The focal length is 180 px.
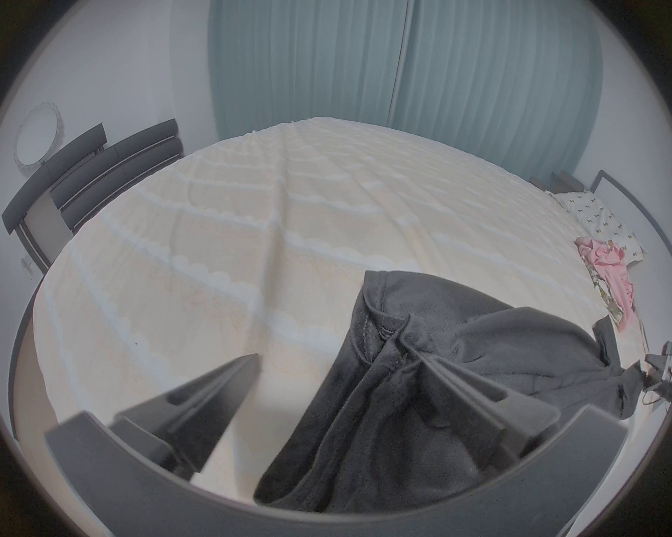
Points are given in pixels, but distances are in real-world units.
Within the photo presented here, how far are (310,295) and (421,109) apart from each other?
1.51 m

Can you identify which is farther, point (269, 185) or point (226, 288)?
point (269, 185)

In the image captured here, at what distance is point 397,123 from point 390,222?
137.5cm

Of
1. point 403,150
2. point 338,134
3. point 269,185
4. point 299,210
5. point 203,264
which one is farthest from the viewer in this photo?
point 338,134

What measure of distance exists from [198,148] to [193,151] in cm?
6.5

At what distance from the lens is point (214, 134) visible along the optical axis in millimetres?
1435

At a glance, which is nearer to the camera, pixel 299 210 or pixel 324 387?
pixel 324 387

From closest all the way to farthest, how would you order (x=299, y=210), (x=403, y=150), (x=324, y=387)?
(x=324, y=387), (x=299, y=210), (x=403, y=150)

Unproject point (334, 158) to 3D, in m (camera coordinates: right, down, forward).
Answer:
(-0.001, -0.221, 0.332)

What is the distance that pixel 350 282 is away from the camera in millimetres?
141

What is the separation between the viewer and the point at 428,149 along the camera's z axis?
0.56 metres

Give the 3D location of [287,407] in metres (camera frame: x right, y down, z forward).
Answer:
(-0.025, 0.075, 0.082)

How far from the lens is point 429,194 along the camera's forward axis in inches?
10.39

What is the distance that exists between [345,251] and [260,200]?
0.452 feet

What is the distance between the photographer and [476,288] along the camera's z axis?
0.481ft

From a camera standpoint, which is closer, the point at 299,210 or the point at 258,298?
the point at 258,298

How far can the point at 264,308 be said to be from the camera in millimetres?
119

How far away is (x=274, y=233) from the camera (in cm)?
16.9

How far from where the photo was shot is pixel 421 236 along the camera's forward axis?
0.18m

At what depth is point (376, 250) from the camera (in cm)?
16.6

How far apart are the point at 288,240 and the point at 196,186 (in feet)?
0.75

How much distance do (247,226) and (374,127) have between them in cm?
99.6

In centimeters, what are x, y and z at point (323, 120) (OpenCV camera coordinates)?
(-5.8, -79.9, 81.0)
